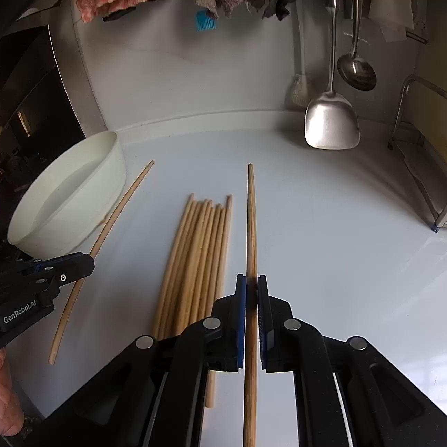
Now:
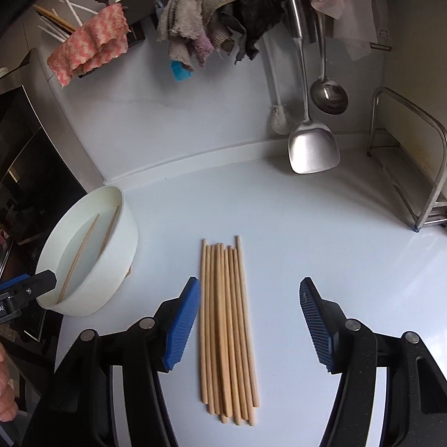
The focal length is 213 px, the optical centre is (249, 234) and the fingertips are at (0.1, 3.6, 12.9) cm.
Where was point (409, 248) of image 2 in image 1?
[423, 250]
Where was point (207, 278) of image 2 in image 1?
[183, 236]
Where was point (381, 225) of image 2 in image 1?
[397, 216]
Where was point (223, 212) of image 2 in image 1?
[221, 171]
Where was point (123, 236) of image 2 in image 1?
[105, 181]
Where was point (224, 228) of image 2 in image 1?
[218, 186]
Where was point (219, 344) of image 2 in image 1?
[178, 315]
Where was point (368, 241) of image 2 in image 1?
[379, 231]
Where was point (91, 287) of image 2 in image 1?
[57, 225]
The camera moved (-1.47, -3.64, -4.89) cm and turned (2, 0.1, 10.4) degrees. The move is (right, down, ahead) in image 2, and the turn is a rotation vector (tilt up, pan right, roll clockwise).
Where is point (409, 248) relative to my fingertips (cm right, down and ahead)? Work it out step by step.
Same point in image 1: (423, 250)
Lens distortion: too large to triangulate
Estimated depth ≈ 24.5 cm
Right of the camera ≈ 23.3 cm
Down from the camera ≈ 2.1 cm
From the fingertips = (right, down, depth) - fingertips = (23.3, 2.1, 24.5) - (0.1, 3.6, 12.9) = (23.2, -1.5, 11.6) cm
Between the fingers? no
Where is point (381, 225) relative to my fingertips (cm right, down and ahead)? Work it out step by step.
Same point in image 1: (397, 216)
Lens distortion: too large to triangulate
Estimated depth ≈ 27.9 cm
Right of the camera ≈ 20.0 cm
Down from the camera ≈ -1.3 cm
From the fingertips = (right, down, depth) - fingertips = (20.0, -1.3, 27.9) - (0.1, 3.6, 12.9) = (19.9, -4.9, 15.0) cm
Between the fingers? no
